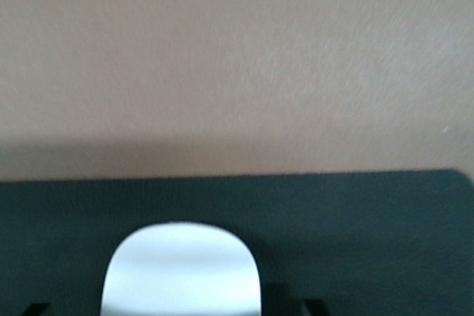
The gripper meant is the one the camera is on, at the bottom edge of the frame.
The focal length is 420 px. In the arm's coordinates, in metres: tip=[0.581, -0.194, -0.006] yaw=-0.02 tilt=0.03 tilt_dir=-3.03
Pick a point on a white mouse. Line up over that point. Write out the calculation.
White mouse: at (181, 303)
Where the gripper would land: (179, 309)
Error right in the picture ≈ 0.002 m
Error up in the picture ≈ 0.008 m
Picture right, in the arm's axes = (cos(yaw), sin(yaw)) = (cos(-0.02), sin(-0.02)) = (1.000, -0.020)
Picture up, in the arm's axes = (-sin(yaw), cos(yaw)) = (0.020, 1.000)
Move = error right × picture right + error up × picture up = 0.002 × (1.000, -0.020) + 0.008 × (0.020, 1.000) = (0.002, 0.008) m
New position = tip + move = (0.581, -0.194) + (0.002, 0.008) = (0.583, -0.186) m
Distance to move = √(0.002² + 0.008²) = 0.008 m
Already lined up (within 0.02 m)? 0.008 < 0.02, so yes
